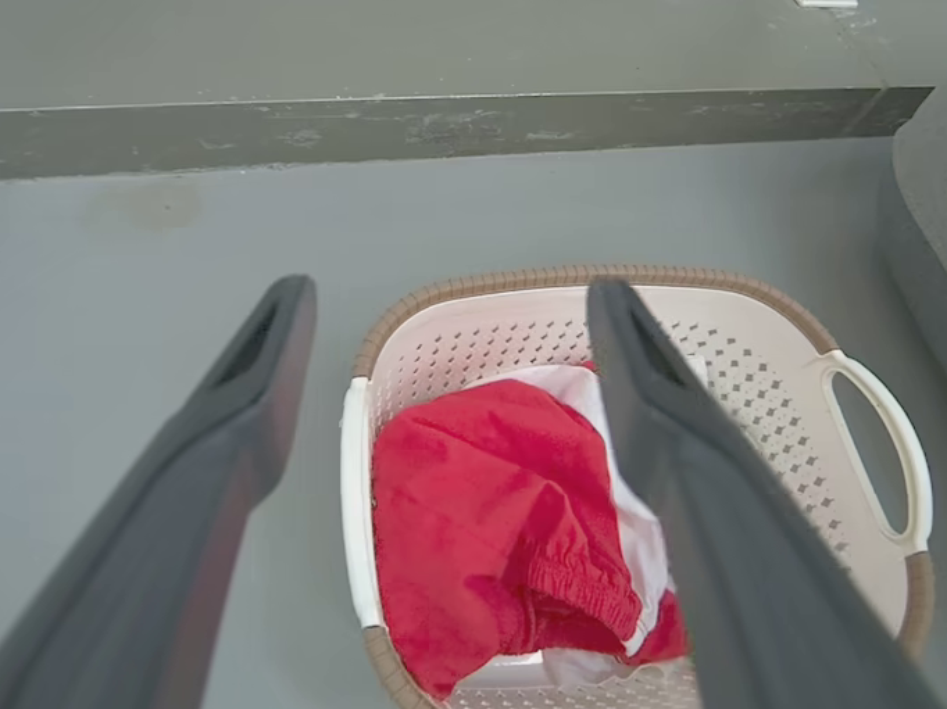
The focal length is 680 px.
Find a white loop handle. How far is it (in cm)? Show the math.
Location: (919, 493)
Endpoints: (846, 355), (925, 548)
Size in pixels = √((925 − 846)² + (548 − 355)²) = 209 px
Physical size ≈ 10.5 cm
Distance = focal length × physical size / size in pixels = 680 × 10.5 / 209 = 34.2 cm
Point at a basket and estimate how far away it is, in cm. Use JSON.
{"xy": [475, 326], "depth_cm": 42.6}
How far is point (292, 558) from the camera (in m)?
0.43
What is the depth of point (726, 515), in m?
0.07
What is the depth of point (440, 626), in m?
0.35
